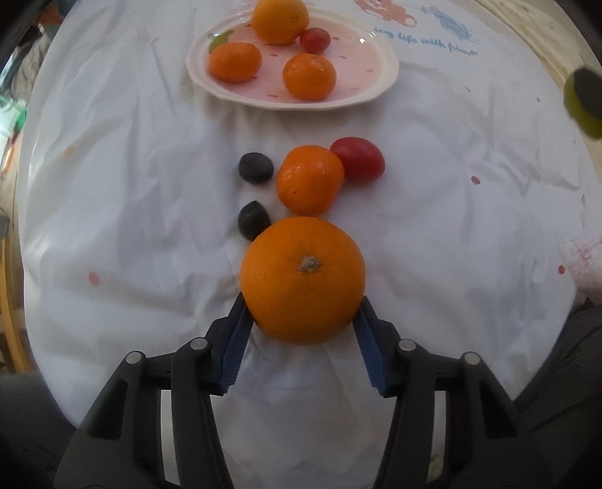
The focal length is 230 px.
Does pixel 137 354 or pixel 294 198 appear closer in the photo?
pixel 137 354

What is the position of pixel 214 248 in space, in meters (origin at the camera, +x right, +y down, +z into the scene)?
(-0.054, 0.005, 0.136)

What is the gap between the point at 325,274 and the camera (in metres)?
0.093

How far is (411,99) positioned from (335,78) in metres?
0.078

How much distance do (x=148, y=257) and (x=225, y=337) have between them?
0.271 ft

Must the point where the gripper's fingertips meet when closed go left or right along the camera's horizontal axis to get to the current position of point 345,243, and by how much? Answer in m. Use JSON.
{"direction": "right", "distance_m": 0.020}

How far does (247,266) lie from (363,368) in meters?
0.095

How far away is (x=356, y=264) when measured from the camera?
102mm

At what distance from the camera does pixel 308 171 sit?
12.5 cm

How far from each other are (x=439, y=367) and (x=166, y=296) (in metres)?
0.145

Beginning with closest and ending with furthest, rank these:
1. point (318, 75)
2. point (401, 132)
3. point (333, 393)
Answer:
point (333, 393) < point (318, 75) < point (401, 132)

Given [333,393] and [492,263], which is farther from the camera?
[492,263]

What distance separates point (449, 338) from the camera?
5.07 inches

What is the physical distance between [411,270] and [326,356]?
78mm

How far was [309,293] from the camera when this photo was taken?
3.58 inches

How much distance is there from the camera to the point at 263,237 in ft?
0.342

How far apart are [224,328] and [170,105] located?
17.6cm

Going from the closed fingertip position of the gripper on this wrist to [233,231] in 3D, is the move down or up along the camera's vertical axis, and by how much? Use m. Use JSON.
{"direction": "up", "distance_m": 0.041}

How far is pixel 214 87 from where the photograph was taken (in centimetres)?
13.8

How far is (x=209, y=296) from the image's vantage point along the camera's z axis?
0.420ft

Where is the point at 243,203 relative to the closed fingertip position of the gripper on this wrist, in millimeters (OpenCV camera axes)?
(-38, -59, 16)

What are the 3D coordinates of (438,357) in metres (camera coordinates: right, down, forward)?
(0.052, 0.044, 0.069)

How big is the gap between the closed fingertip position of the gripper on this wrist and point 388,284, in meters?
0.057

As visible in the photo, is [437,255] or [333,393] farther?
[437,255]

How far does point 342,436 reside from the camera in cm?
11.0

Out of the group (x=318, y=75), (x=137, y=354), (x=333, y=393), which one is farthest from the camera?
(x=318, y=75)

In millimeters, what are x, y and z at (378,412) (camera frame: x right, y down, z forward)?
(52, 115, 119)
